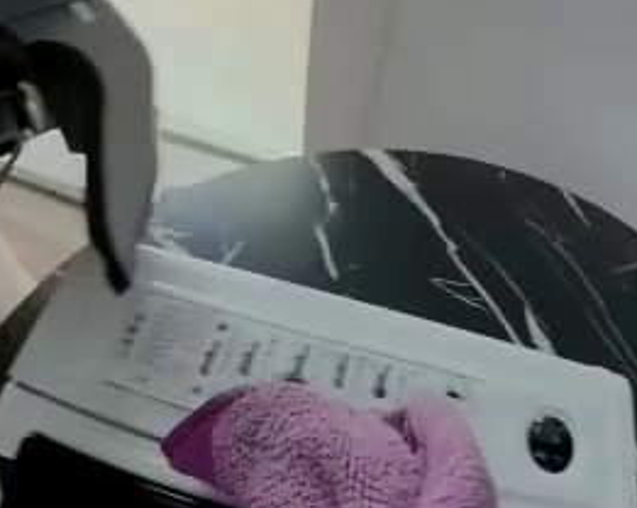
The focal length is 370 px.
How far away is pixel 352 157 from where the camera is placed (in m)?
0.340

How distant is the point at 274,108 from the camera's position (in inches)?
42.74

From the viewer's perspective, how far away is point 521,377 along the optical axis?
128mm

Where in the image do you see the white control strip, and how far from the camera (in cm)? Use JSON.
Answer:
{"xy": [320, 362], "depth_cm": 12.8}

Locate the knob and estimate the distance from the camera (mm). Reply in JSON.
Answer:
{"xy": [550, 440], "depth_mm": 111}

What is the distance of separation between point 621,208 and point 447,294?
549 mm

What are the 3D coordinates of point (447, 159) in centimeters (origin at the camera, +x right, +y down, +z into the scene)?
(12.5, -9.6, 35.1)

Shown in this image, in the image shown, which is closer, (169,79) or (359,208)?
(359,208)

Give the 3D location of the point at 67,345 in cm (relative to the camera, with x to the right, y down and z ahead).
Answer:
(-9.9, 3.1, 12.9)

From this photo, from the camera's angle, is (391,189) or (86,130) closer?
(86,130)

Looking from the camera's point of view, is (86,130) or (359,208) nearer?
(86,130)

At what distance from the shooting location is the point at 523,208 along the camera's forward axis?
0.318 m

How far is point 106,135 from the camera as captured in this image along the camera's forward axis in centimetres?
12.3

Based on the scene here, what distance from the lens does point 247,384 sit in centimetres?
12.2

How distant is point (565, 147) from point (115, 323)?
2.165 ft

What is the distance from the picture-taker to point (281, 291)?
148 mm

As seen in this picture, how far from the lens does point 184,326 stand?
13.6 cm

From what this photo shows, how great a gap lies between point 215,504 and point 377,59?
624 mm

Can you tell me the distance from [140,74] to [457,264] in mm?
234
